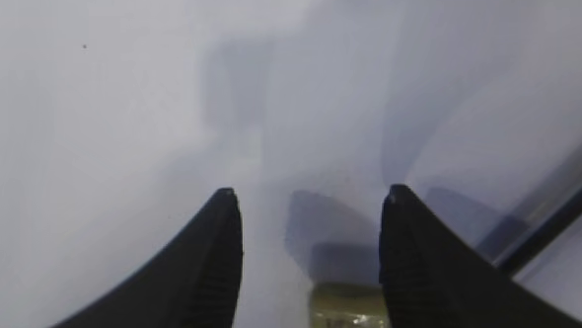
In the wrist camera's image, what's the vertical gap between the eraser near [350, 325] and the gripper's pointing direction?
Down: 38 mm.
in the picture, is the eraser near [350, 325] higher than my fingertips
No.
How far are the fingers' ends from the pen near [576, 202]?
70 mm.
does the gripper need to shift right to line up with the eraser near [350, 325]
Yes.
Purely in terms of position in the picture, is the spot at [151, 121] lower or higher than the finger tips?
Higher.
